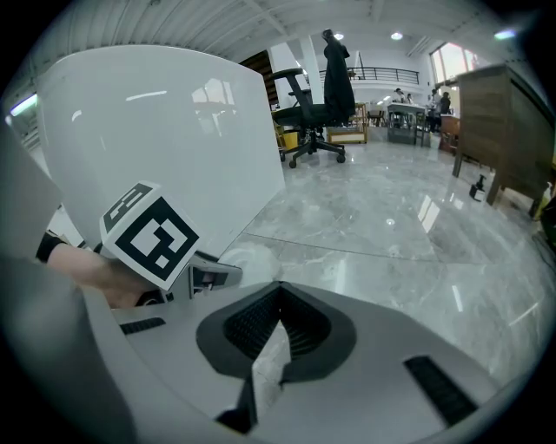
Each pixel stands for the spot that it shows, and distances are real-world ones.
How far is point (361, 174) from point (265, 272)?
72.0cm

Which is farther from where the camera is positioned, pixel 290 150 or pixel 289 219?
pixel 290 150

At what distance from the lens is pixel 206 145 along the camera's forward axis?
0.941 ft

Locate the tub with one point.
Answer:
(156, 130)

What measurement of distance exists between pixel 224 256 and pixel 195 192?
192 millimetres

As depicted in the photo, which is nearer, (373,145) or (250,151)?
(250,151)

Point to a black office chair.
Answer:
(338, 91)

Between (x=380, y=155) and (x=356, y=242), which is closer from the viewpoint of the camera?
(x=356, y=242)

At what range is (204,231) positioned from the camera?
0.309 meters

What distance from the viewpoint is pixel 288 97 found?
8.478 feet

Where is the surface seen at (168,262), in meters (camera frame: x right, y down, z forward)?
(-0.092, 0.035, 0.086)

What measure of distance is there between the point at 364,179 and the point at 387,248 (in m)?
0.473

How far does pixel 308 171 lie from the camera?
33.11 inches

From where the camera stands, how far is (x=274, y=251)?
0.337 meters

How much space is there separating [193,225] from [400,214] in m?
0.523

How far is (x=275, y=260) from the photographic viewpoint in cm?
31.0

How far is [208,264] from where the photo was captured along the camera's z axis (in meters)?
0.148

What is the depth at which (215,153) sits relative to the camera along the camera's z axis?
31.4 cm

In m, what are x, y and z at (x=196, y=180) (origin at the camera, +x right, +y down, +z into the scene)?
(-0.199, -0.093, 0.279)
